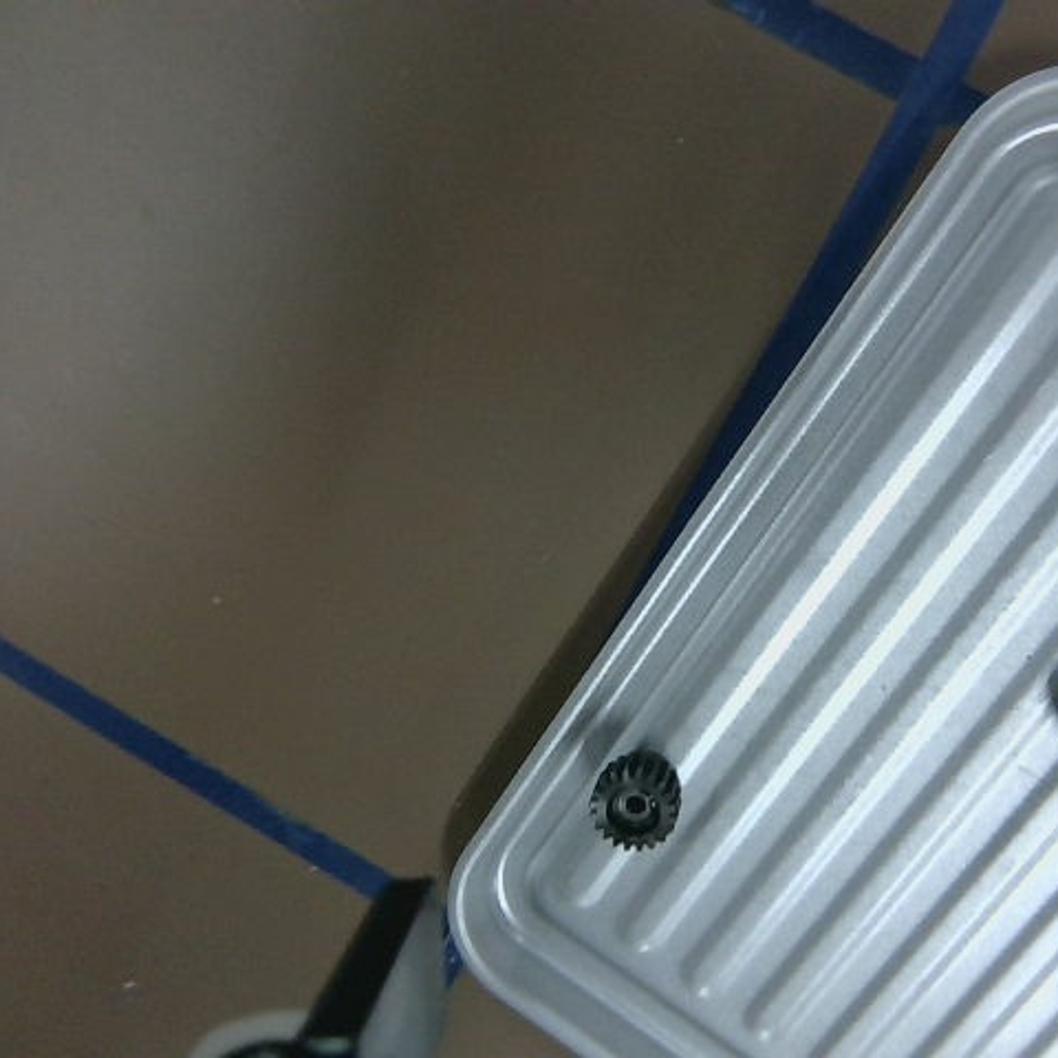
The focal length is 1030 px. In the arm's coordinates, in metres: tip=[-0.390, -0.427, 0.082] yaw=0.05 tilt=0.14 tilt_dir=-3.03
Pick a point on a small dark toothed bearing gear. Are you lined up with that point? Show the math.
Small dark toothed bearing gear: at (638, 787)
Spot straight below the gripper: (773, 719)
Gap right in the picture ≈ -0.033 m
Gap up in the picture ≈ -0.015 m
Picture right, in the arm's axes = (cos(yaw), sin(yaw)) = (cos(0.05), sin(0.05)) = (0.999, 0.050)
Picture up, in the arm's axes = (-sin(yaw), cos(yaw)) = (-0.050, 0.999)
Move = gap right × picture right + gap up × picture up = -0.033 × (0.999, 0.050) + (-0.015) × (-0.050, 0.999) = (-0.032, -0.017) m
Goal = tip + move = (-0.390, -0.427) + (-0.032, -0.017) = (-0.422, -0.444) m
Distance to move = √((-0.032)² + (-0.017)²) = 0.036 m
Lined up (within 0.02 m)? 0.036 ≥ 0.02, so no
